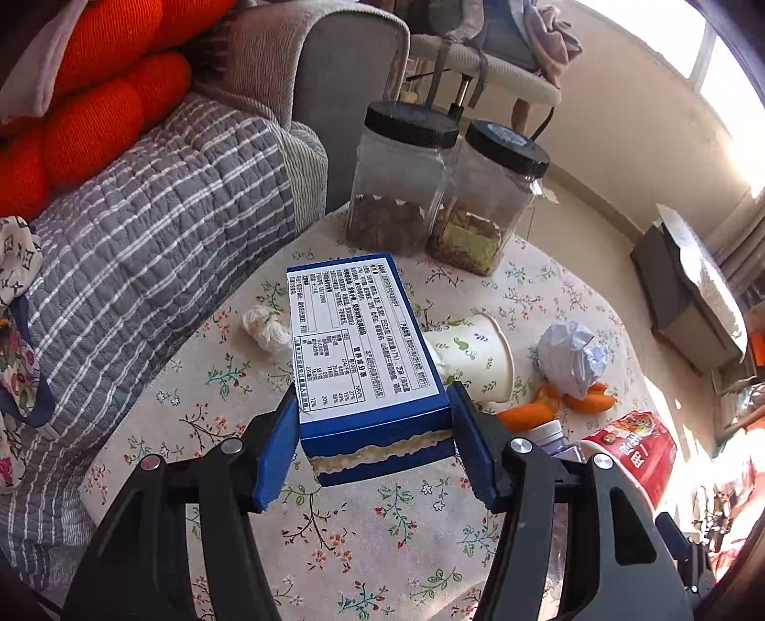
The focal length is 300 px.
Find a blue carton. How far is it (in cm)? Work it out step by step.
Position in the image: (366, 354)
Opposite edges: (294, 379), (430, 357)
Size in the image = √((430 − 294)² + (379 − 357)²) = 138 px
True size ≈ 5.5 cm
Distance from the camera = focal length × true size / size in the image = 300 × 5.5 / 138 = 12.0 cm
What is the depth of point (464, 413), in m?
0.094
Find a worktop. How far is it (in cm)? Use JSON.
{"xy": [364, 550], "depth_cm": 16.9}
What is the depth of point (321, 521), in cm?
17.6
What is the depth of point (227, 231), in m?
0.234
